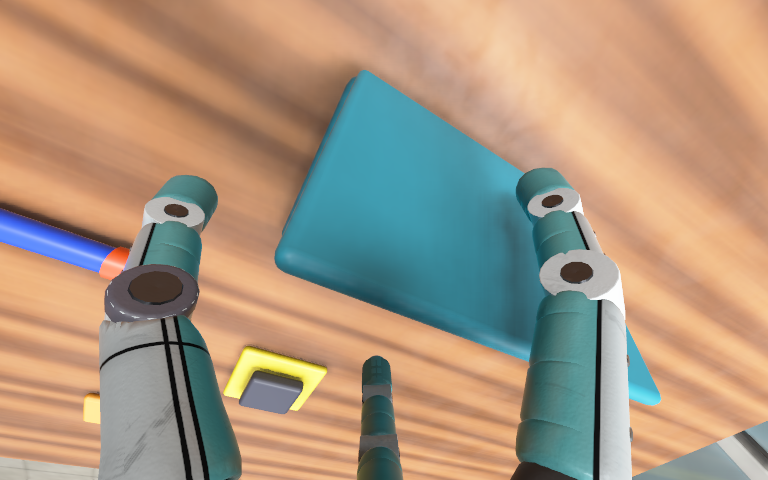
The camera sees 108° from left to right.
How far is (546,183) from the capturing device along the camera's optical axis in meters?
0.088

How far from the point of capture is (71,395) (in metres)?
0.277

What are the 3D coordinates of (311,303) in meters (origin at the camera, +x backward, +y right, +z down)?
(-0.228, -0.059, 0.052)

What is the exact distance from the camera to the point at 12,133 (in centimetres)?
15.0

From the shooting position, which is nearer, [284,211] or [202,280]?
[284,211]

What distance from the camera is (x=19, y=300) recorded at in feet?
0.689

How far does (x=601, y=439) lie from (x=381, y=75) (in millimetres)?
158

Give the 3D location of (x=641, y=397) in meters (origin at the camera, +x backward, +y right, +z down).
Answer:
(-0.091, 0.084, 0.051)

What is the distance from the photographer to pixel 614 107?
159mm

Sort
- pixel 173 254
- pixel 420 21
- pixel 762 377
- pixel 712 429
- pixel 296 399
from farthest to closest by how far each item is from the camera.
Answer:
pixel 712 429
pixel 762 377
pixel 296 399
pixel 420 21
pixel 173 254

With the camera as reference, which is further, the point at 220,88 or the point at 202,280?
the point at 202,280

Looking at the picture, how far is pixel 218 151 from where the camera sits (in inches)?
6.31

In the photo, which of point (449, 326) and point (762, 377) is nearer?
point (449, 326)

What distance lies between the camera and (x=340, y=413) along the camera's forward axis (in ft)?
1.064

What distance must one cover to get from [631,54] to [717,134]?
86 mm

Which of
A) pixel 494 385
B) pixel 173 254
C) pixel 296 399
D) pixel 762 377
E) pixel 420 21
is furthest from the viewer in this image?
pixel 762 377

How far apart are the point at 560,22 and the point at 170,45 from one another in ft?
0.618

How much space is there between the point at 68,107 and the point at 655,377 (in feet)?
1.816

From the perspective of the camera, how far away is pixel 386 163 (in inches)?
3.47

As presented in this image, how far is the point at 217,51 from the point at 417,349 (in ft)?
0.861

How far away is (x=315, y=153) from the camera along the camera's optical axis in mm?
164

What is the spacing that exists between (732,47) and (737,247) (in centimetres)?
16.2

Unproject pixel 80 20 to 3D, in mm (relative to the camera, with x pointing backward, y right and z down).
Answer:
(-126, -137, -99)
